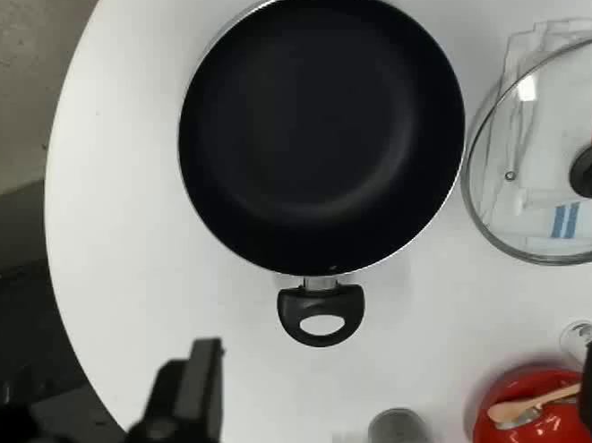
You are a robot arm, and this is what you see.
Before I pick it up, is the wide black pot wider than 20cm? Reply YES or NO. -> YES
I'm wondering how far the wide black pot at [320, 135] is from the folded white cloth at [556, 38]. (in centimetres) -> 24.2cm
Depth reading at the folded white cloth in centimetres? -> 62.8cm
